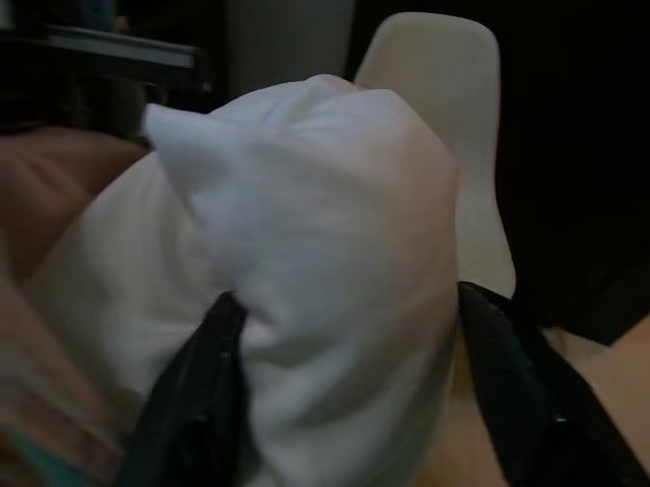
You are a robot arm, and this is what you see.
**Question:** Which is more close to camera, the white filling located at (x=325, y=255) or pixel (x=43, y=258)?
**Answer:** white filling located at (x=325, y=255)

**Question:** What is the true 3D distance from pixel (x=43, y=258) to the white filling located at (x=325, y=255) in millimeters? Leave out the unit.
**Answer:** 78

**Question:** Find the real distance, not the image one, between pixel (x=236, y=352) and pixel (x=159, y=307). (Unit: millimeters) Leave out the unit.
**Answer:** 33

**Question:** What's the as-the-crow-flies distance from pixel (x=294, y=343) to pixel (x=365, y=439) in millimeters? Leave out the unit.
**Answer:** 26

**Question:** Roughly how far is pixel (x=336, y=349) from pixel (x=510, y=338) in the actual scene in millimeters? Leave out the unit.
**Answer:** 34

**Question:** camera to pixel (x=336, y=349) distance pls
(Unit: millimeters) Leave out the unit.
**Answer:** 74

